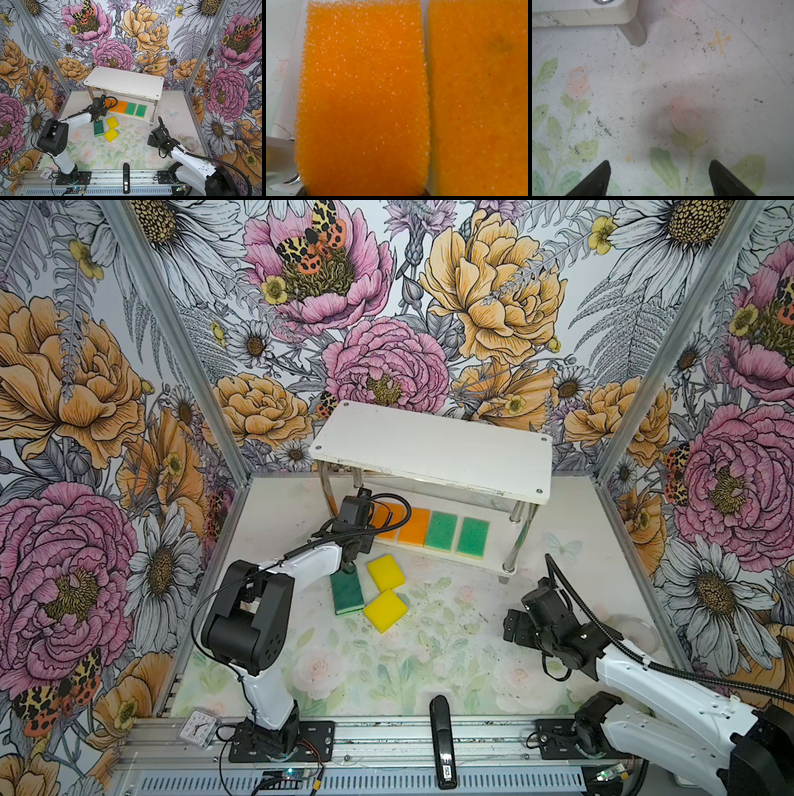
Prompt: Where along the depth axis is the orange sponge at pixel (363, 100), counting from the camera in millimetres? Use a full sentence.
Response: From where the picture was taken, the orange sponge at pixel (363, 100) is about 98 mm away.

Prompt: i need the depth for the point at (273, 52)
Give it in millimetres. Use a full sentence.
Response: Along the camera's viewing axis, the point at (273, 52) is 231 mm out.

Prompt: Distance from camera to the point at (443, 169): does it exceed 60 mm? True or false?
Response: True.

Prompt: From the camera's point of view, is the point at (350, 76) more than 70 mm away? True or false?
Response: True.

Prompt: Estimate depth: the point at (496, 142). Give it in millimetres. Use a full sentence.
Response: Seen from the camera, the point at (496, 142) lies at a depth of 103 mm.

Prompt: Check: the point at (487, 70) nearer than 230 mm to camera? True or false?
Response: True.

Prompt: distance the orange sponge at pixel (363, 100) and the point at (456, 152)
Give it in millimetres. Use a full sentence.
Response: A straight line from the orange sponge at pixel (363, 100) to the point at (456, 152) would be 52 mm long.

